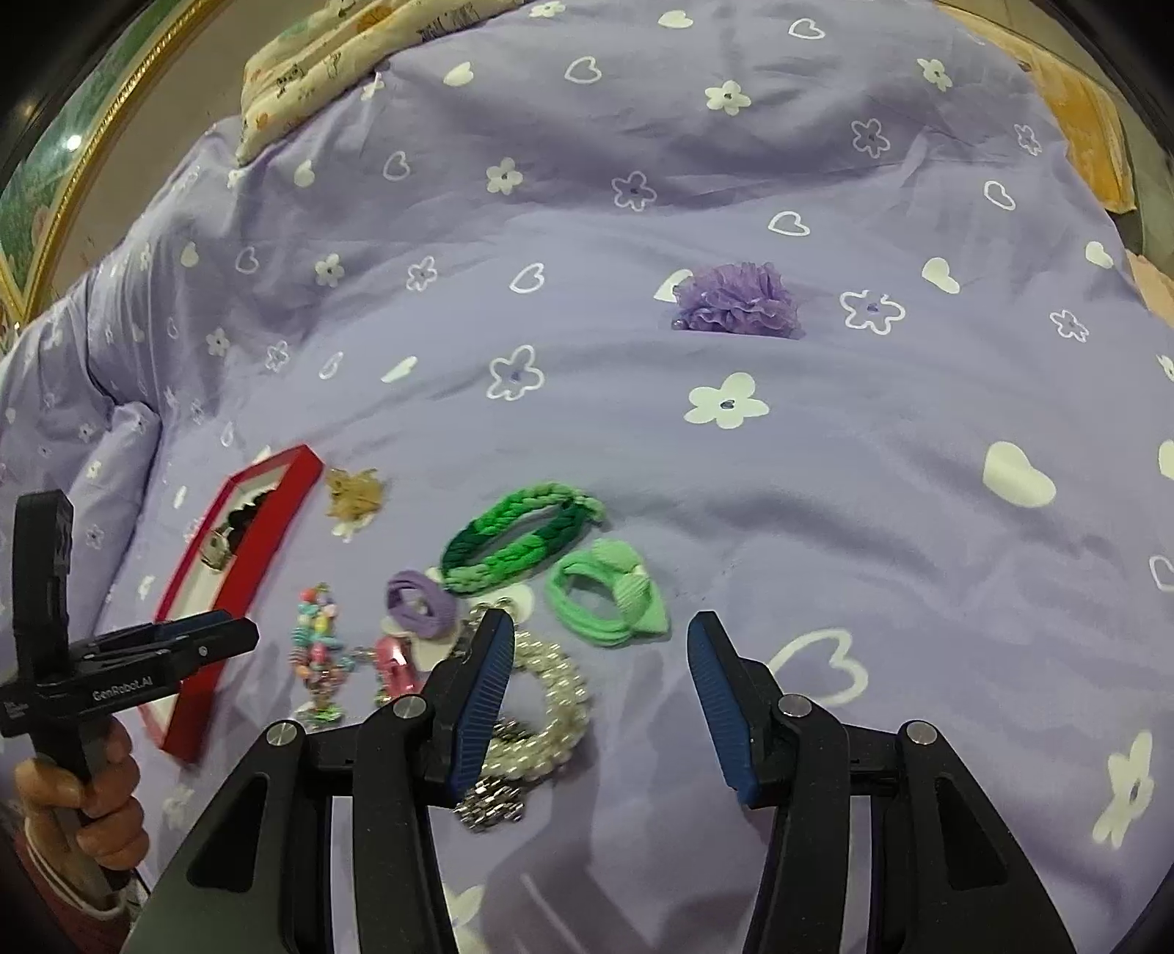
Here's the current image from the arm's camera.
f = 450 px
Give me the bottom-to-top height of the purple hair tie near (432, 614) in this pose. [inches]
I'd say 0.9 inches.
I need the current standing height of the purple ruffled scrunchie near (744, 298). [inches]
It stands 0.9 inches high.
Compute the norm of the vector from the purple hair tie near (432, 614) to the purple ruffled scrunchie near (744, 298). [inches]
roughly 9.2 inches
